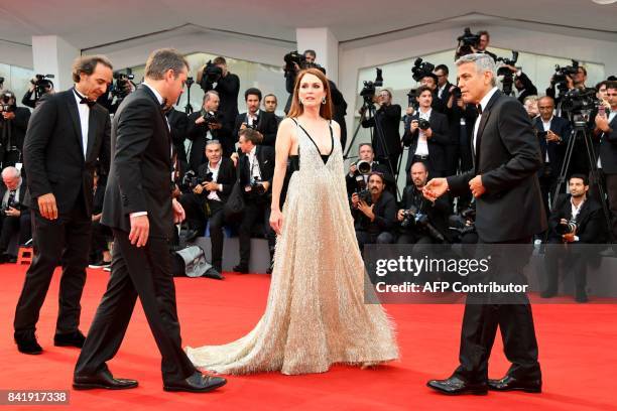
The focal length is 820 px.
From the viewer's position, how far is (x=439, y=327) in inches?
214

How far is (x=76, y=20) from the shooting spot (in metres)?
11.7

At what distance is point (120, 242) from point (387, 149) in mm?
5923

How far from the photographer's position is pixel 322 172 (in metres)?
4.26

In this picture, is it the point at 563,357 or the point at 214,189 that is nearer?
the point at 563,357

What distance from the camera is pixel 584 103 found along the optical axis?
24.5 feet

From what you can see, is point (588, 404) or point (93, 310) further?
point (93, 310)

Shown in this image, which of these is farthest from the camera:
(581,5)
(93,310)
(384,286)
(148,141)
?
(581,5)

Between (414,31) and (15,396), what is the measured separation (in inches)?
341

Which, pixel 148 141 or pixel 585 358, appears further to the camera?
pixel 585 358

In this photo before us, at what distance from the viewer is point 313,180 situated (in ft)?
13.9

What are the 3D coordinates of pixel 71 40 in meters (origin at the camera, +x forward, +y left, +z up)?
(12.45, 3.62, 2.51)

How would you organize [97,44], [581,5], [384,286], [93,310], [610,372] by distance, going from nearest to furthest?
[610,372] < [93,310] < [384,286] < [581,5] < [97,44]

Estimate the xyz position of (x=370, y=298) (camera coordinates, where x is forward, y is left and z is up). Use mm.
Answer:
(4309, -327, -492)

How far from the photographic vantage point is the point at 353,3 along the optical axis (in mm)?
10125

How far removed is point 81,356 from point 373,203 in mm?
4811

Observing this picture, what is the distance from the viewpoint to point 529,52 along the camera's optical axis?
34.7 feet

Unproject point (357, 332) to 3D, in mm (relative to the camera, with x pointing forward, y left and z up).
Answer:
(4238, -254, -662)

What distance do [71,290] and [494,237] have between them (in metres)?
2.43

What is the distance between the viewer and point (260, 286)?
25.0 feet

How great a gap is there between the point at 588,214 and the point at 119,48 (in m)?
8.24

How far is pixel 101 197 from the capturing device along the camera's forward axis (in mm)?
8977

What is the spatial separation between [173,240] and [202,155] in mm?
1487
